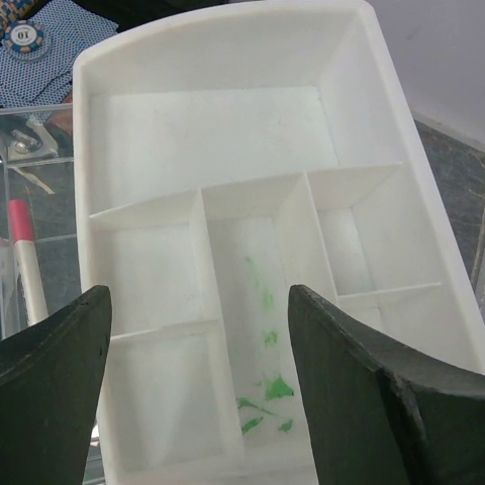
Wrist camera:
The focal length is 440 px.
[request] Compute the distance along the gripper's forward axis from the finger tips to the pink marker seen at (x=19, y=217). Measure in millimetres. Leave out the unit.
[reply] 116
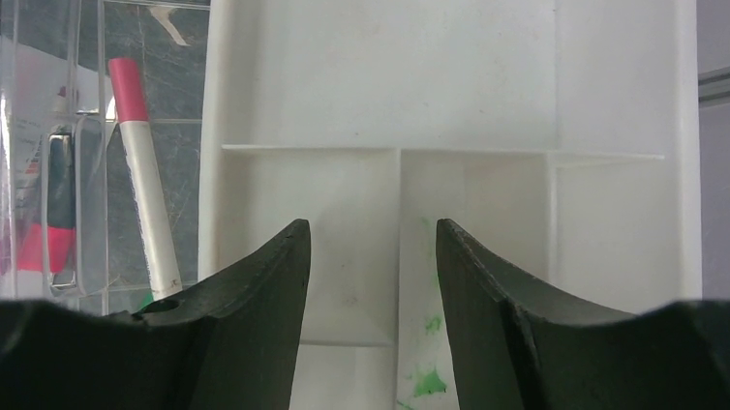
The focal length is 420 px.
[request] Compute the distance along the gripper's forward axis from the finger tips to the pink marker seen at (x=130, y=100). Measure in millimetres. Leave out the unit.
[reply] 72
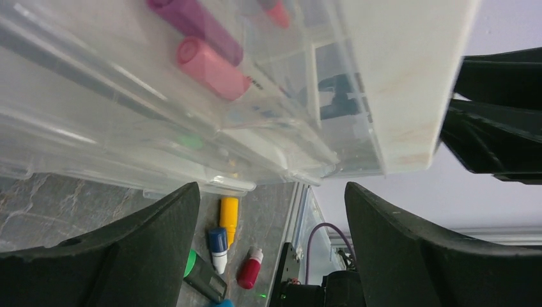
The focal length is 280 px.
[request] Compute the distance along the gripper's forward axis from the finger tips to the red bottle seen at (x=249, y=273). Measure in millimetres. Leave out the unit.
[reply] 27
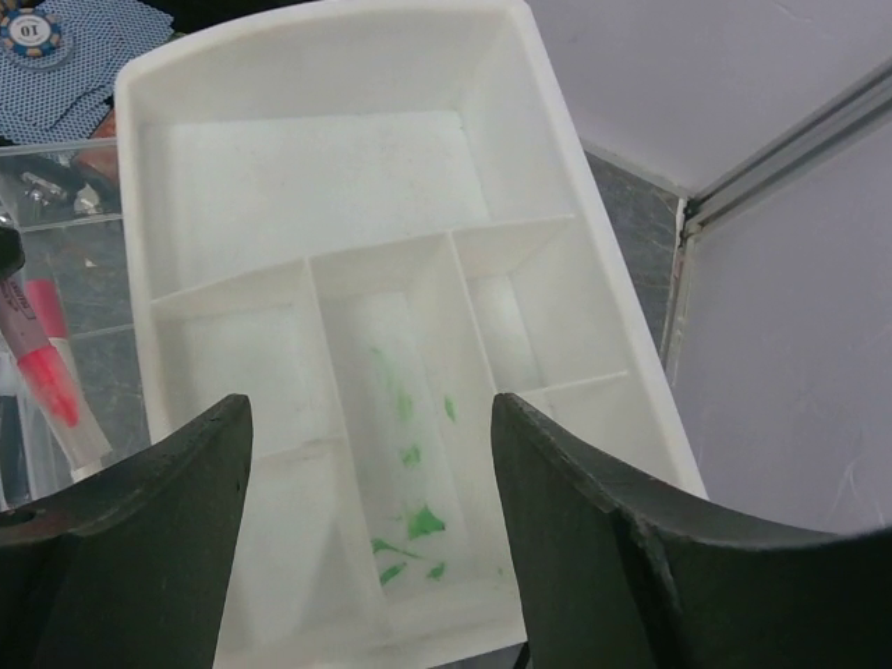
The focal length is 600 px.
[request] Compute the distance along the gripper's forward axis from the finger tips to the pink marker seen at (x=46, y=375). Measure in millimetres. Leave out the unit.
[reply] 26
